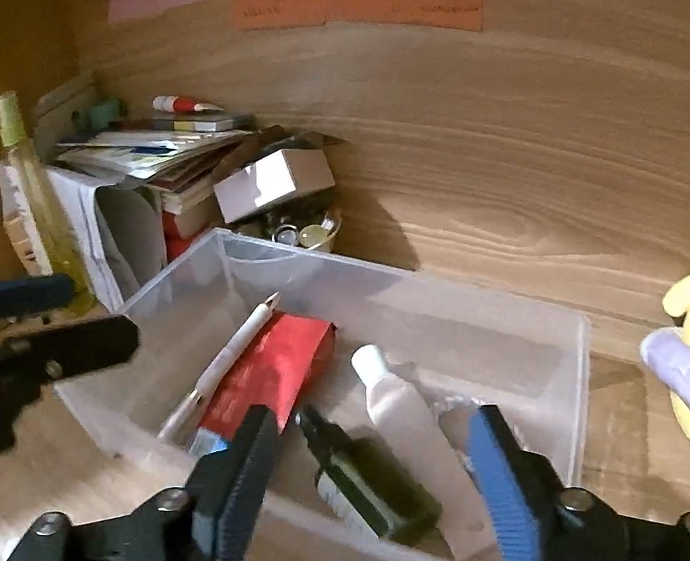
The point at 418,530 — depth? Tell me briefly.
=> Looking through the camera, the point at 418,530 is about 6.7 in away.
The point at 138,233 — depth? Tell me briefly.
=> Looking through the camera, the point at 138,233 is about 12.5 in away.
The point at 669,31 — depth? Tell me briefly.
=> Looking through the camera, the point at 669,31 is about 7.5 in away.
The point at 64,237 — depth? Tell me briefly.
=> Looking through the camera, the point at 64,237 is about 13.1 in away.
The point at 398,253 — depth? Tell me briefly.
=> Looking through the camera, the point at 398,253 is about 15.2 in away.
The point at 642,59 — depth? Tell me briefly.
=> Looking through the camera, the point at 642,59 is about 8.3 in away.
